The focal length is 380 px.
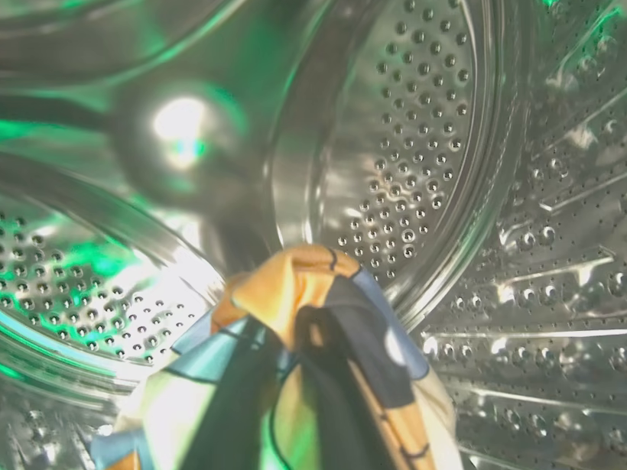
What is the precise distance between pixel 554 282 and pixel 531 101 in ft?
0.423

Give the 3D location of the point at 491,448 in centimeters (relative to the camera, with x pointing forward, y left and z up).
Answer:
(24.7, -11.6, -13.9)

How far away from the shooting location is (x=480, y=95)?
28.2 cm

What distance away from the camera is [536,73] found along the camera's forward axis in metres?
0.261

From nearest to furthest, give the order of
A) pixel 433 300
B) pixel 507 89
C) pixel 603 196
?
pixel 603 196 < pixel 507 89 < pixel 433 300

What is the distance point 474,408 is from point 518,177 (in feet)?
0.578

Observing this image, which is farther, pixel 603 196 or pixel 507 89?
pixel 507 89

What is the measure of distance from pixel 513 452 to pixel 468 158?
20.9 centimetres

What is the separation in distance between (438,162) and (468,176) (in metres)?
0.030

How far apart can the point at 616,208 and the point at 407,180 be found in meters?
0.136

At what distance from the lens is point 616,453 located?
7.53 inches

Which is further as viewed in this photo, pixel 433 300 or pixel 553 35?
pixel 433 300

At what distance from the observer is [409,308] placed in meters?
0.338

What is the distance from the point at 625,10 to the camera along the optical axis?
0.199 metres

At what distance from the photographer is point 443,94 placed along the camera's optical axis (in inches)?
10.95

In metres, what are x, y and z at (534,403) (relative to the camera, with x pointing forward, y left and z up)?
(0.240, -0.139, -0.106)

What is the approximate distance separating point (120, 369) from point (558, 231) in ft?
1.217

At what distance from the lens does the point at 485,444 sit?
25.1cm

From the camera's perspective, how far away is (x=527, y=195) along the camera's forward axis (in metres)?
0.288

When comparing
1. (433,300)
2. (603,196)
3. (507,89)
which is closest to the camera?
(603,196)

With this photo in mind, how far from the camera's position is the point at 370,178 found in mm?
299

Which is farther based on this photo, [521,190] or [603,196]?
[521,190]

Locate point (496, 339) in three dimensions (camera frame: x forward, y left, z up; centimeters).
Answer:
(28.5, -13.6, -7.8)
